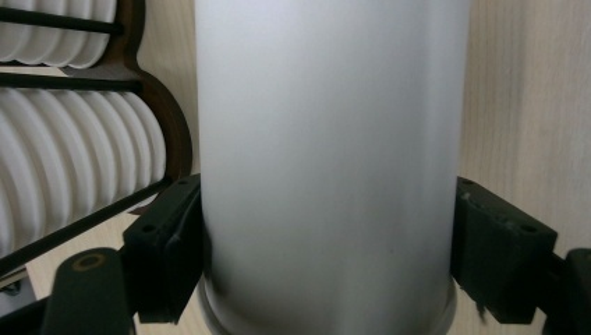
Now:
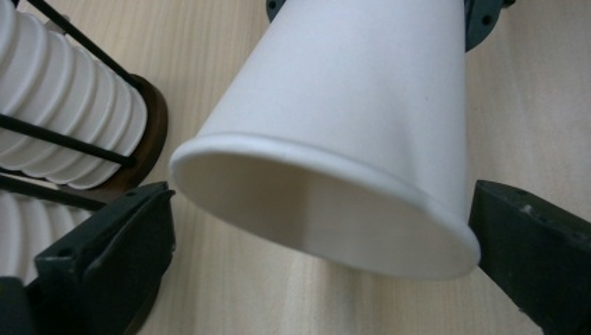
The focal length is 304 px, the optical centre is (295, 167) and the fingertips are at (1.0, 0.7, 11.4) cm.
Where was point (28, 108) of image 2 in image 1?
out of view
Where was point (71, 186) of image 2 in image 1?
[73, 67]
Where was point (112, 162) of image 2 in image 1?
[99, 33]
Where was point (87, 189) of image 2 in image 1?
[88, 67]
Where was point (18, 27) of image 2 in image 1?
out of view
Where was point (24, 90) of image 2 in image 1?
out of view
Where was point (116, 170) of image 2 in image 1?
[107, 42]
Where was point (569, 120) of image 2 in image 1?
out of view
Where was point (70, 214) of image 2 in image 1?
[81, 98]
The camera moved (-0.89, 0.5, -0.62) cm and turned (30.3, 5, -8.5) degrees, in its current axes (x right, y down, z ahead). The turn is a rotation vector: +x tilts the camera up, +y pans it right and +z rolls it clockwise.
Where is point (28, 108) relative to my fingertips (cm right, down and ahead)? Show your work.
Match in image 1: out of view, so can't triangulate
Depth ~ 15.3 cm
Right of the camera ~ -13.6 cm
Down from the camera ~ -3.0 cm
From the fingertips = (right, down, depth) - fingertips = (-13.6, -3.0, 15.3) - (1.0, 0.7, 11.4) = (-14.6, -3.7, 3.9) cm
Between the fingers? no
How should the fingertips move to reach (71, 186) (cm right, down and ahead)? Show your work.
Match in image 1: (73, 67)
Lens distortion: small
Corrected for the turn = (73, 67) rotated by (-30.3, -5, 8.5) degrees = (50, 196)
Shift in x = 50 - 71 = -21 px
Pixels from centre = 50 - 295 = -245 px
Depth = (focal length * move right - pixels from centre * move ahead) / shift = (304 * (-0.89) - (-245) * (-0.62)) / (-21) = (-270.56 - 151.9) / (-21) = -422.46 / (-21) = 20.1 cm
Right of the camera ~ -15.0 cm
Down from the camera ~ 1.2 cm
From the fingertips = (right, down, depth) - fingertips = (-15.0, 1.2, 20.1) - (1.0, 0.7, 11.4) = (-16.0, 0.5, 8.7) cm
Between the fingers? no
